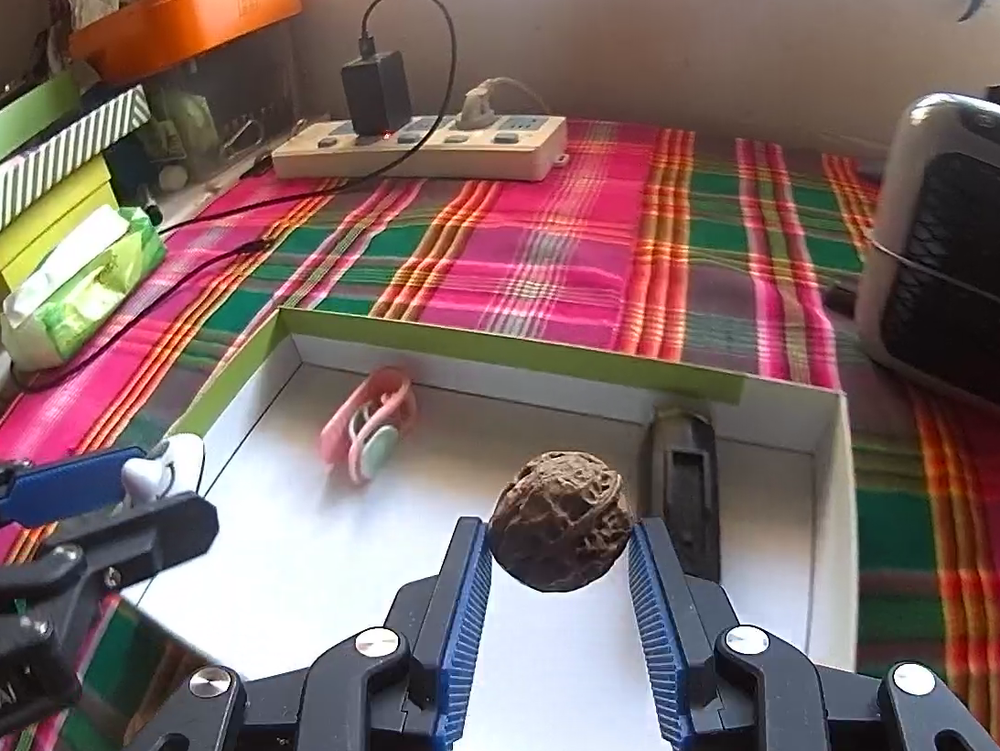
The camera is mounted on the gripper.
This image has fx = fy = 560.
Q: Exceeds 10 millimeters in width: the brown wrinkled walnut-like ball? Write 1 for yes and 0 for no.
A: 1
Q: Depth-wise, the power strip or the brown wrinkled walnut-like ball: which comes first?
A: the brown wrinkled walnut-like ball
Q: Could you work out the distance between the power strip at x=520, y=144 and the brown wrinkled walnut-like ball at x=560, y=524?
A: roughly 332 millimeters
